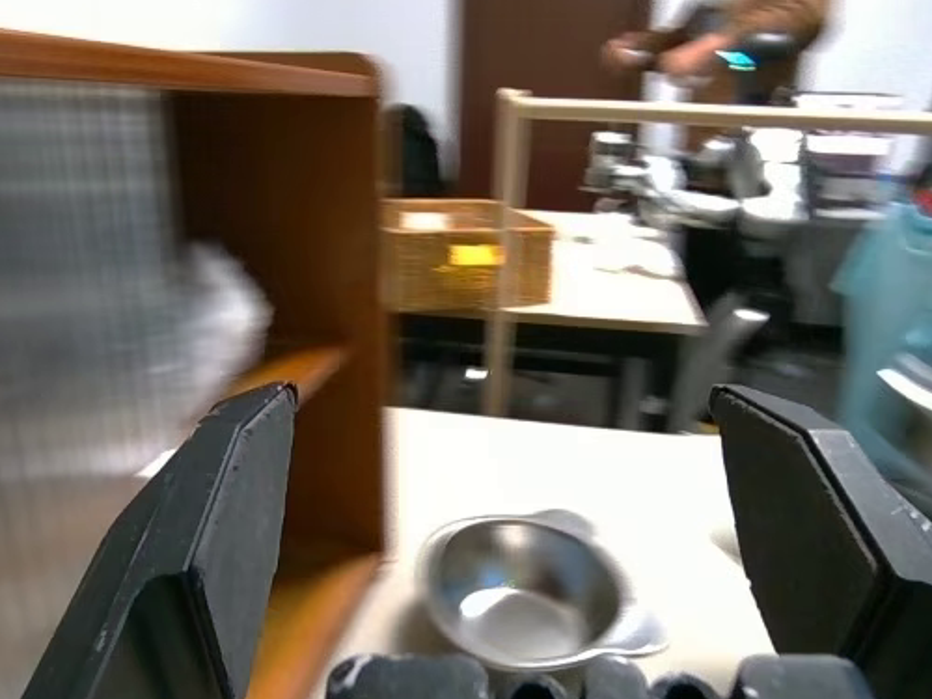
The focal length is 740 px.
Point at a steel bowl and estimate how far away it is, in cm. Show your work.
Pixel: (522, 591)
Endpoints: (425, 601), (629, 584)
Size in the image = √((629 - 425)² + (601 - 584)²) = 205 px
True size ≈ 12.1 cm
Depth = focal length · true size / size in the image = 740 · 12.1 / 205 = 43.7 cm
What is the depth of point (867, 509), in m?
0.076
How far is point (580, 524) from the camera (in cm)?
54.9
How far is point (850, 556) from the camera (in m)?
0.075
